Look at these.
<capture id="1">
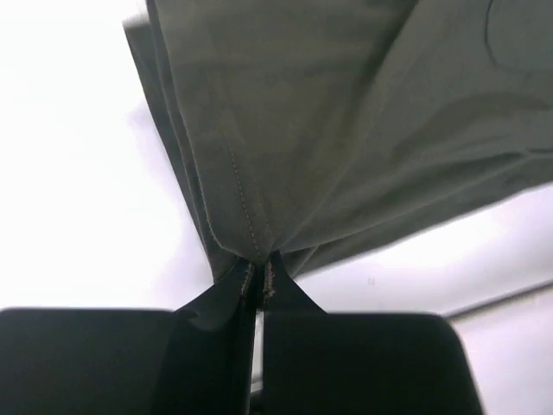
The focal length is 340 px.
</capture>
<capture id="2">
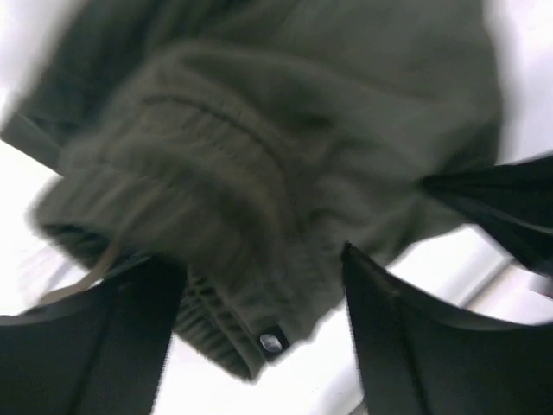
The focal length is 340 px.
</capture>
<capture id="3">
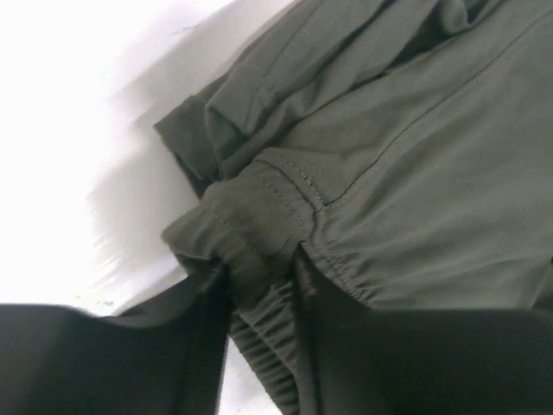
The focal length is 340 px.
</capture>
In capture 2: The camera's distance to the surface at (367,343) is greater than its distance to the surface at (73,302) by 2.6 centimeters.
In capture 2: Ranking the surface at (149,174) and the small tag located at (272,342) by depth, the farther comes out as the small tag located at (272,342).
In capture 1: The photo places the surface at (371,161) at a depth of 28.4 centimeters.
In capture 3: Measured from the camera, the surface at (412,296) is 19.7 centimeters away.
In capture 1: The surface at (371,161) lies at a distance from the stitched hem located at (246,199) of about 11.4 centimeters.
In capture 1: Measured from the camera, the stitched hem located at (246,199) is 24.4 centimeters away.
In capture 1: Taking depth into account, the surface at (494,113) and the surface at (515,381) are 46.2 centimeters apart.
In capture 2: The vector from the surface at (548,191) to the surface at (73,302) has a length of 18.7 centimeters.
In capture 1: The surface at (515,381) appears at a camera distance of 53.1 centimeters.
